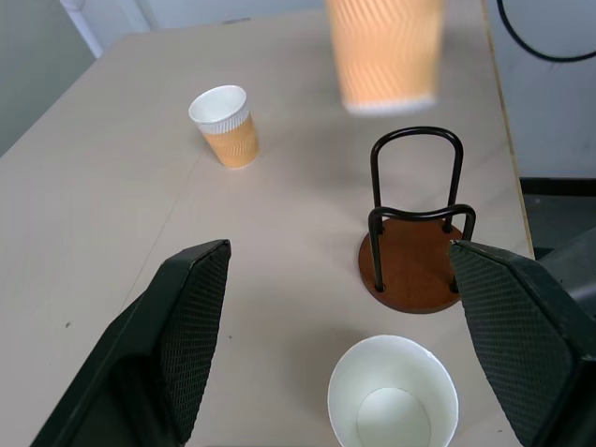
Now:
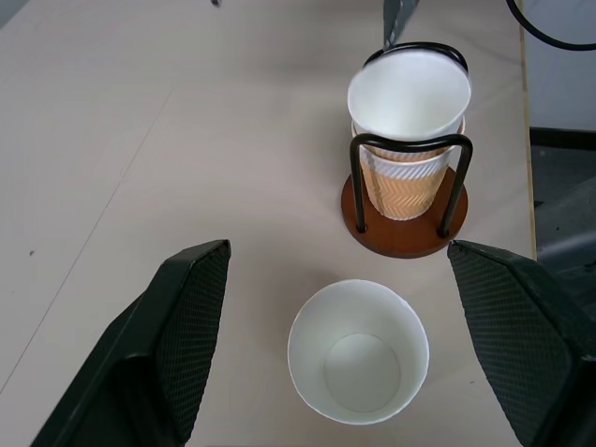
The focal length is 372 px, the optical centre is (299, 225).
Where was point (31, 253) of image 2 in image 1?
[67, 325]
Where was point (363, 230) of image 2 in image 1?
[381, 290]
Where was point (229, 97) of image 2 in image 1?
[247, 172]
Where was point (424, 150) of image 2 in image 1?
[433, 219]
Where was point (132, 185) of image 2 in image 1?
[162, 256]
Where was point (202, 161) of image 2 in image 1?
[227, 231]
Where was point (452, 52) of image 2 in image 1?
[447, 133]
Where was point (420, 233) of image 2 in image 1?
[434, 289]
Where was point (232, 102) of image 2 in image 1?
[251, 176]
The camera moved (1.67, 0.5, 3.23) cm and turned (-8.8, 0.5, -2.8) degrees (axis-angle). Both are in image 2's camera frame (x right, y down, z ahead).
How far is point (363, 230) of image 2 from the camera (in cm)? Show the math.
In image 1: (381, 290)
Lens distortion: small
Without the rotation = (381, 290) rotated by (8.8, -0.5, 2.8) degrees = (375, 236)
Parallax in x = 375 - 363 = 12 px
Pixels from centre = 375 - 299 = 76 px
Depth = (focal length × move right - pixels from centre × move ahead) / parallax = (372 × 1.67 - 76 × 3.23) / 12 = (621.24 - 245.48) / 12 = 375.76 / 12 = 31.3 cm
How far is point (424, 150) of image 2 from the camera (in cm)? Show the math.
In image 1: (433, 219)
Lens distortion: small
Without the rotation = (433, 219) rotated by (8.8, -0.5, 2.8) degrees = (433, 168)
Parallax in y = 168 - 150 = 18 px
Pixels from centre = 168 - 225 = -57 px
Depth = (focal length × move down - pixels from centre × move ahead) / parallax = (372 × 0.5 - (-57) × 3.23) / 18 = (186 - (-184.11)) / 18 = 370.11 / 18 = 20.6 cm
